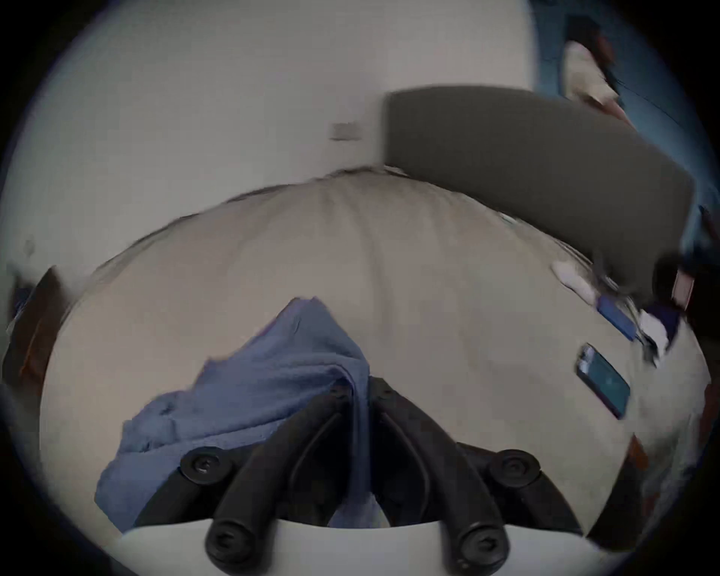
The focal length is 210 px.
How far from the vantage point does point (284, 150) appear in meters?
0.886

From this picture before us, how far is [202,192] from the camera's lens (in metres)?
0.782

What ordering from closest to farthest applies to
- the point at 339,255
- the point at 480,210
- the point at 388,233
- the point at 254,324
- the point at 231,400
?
the point at 231,400 → the point at 254,324 → the point at 339,255 → the point at 388,233 → the point at 480,210

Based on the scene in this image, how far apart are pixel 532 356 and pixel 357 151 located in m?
1.252

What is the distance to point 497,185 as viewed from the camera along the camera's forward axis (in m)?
0.636

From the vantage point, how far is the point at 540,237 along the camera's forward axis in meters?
0.517

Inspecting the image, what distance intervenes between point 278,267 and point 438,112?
0.931m

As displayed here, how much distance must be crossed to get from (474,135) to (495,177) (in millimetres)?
193

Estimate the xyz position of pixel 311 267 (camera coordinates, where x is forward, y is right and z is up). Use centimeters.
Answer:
(41.0, -9.6, 4.2)

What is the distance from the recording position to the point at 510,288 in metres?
0.353

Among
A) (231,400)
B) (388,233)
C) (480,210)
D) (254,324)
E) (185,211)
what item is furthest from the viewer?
(185,211)

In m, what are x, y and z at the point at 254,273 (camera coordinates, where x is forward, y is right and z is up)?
(0.402, -0.217, 0.032)

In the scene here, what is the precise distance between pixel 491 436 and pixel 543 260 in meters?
0.488

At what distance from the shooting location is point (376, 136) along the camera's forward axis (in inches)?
41.85

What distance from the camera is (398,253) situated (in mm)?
438

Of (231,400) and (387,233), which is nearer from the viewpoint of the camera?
(231,400)

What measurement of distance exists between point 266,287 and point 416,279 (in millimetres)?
275

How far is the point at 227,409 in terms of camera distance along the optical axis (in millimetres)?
190

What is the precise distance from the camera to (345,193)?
76.4 cm

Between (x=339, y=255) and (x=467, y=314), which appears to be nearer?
(x=467, y=314)

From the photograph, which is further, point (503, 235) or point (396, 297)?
point (503, 235)

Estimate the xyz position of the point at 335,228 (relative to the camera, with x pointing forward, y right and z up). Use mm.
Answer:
(533, -65, 154)

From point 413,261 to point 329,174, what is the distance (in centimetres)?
91.3
